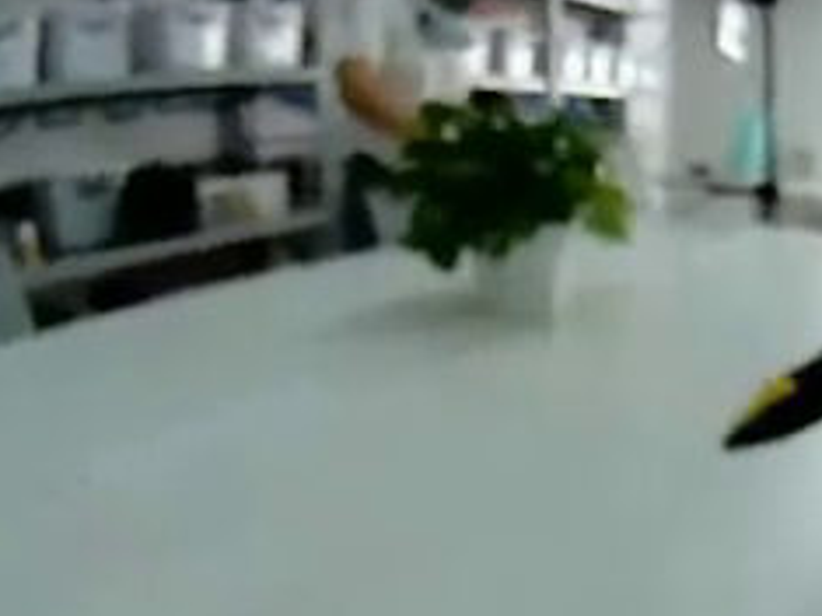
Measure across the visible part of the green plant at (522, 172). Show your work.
True span ≈ 27.7 cm
Edges: (398, 193), (601, 160)
Span in pixels = √((601 − 398)² + (193 − 160)²) = 206 px
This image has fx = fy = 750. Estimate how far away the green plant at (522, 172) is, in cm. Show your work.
Distance = focal length × true span / span in pixels = 750 × 27.7 / 206 = 100.8 cm
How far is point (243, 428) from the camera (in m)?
0.671
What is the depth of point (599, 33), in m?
3.987
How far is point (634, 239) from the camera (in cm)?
159.9
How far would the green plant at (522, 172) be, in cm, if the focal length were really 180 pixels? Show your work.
Distance = focal length × true span / span in pixels = 180 × 27.7 / 206 = 24.2 cm
